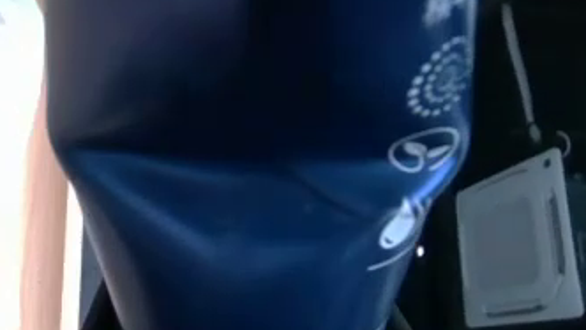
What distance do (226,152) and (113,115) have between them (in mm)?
11

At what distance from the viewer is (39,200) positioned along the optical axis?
71.8cm

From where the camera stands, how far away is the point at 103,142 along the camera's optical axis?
0.051 meters

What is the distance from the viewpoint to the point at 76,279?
63.2 cm

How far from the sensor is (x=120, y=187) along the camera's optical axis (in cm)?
5.1

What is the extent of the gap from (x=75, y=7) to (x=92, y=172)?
1.4 cm

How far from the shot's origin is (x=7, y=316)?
2.145 ft

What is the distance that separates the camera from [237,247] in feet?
0.171

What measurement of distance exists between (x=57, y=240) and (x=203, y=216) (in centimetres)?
72.5

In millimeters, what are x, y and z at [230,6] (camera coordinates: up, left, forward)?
(12, 5, 46)

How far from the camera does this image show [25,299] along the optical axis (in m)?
0.669

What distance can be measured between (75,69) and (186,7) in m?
0.012

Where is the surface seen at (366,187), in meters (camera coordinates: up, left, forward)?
(-0.002, -0.006, 0.053)

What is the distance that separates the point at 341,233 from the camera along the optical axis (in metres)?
0.053

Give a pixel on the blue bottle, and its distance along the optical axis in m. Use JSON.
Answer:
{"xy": [262, 205], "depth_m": 0.052}
